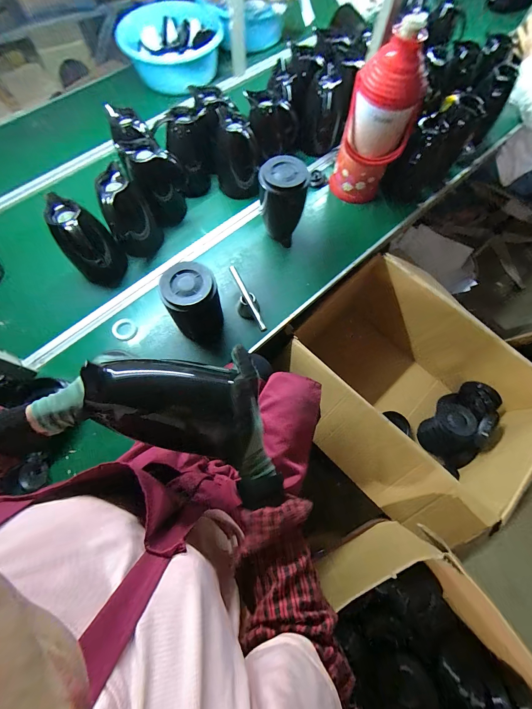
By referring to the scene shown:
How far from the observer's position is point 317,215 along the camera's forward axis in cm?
90.3

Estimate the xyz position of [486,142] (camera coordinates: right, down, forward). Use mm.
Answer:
(763, -732, 980)

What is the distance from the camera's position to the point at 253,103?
0.82 m

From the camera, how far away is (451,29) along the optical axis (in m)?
0.94

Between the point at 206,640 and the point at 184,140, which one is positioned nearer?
the point at 206,640

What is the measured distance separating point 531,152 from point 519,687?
5.130 ft

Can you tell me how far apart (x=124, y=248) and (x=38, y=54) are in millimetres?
1481

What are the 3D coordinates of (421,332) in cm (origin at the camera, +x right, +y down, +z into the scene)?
(54.6, -7.7, 99.8)

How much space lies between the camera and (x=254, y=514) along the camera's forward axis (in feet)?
1.15

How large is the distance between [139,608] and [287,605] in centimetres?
18.0

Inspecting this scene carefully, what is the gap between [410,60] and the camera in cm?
59.0

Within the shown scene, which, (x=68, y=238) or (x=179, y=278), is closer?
(x=179, y=278)

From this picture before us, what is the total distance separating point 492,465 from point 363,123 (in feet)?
3.32

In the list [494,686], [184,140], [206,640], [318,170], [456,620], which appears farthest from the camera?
[318,170]

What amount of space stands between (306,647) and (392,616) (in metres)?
0.60

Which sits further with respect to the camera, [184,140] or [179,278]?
[184,140]

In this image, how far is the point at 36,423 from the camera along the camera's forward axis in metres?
0.37

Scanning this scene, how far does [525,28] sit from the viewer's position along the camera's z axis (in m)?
0.92

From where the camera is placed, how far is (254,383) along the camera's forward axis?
403 mm

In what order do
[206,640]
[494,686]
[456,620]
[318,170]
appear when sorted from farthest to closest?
[318,170]
[456,620]
[494,686]
[206,640]

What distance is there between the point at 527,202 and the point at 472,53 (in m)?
0.67

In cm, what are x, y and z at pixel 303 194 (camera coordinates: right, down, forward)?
(9.6, -40.4, 72.2)

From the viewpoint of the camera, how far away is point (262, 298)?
84.1 centimetres
